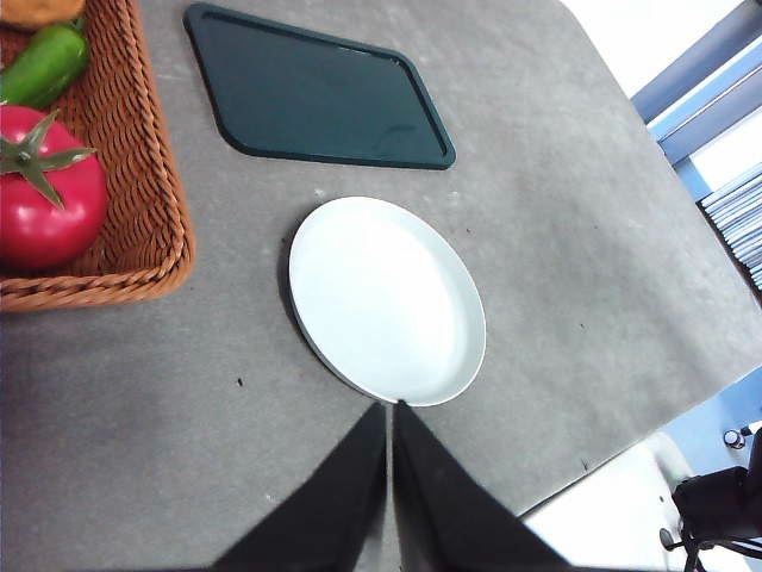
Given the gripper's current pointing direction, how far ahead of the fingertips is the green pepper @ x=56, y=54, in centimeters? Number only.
26.2
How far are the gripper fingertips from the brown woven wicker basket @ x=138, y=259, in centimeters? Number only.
24.1
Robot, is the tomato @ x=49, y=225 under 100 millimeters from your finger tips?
no
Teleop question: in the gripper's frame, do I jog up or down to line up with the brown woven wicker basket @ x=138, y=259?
down
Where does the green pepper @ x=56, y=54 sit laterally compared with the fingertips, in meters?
0.209 left
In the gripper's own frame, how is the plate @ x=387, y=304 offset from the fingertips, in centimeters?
0.3 left, then 10.0 down, then 30.9 forward
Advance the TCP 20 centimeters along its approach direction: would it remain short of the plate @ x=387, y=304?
yes
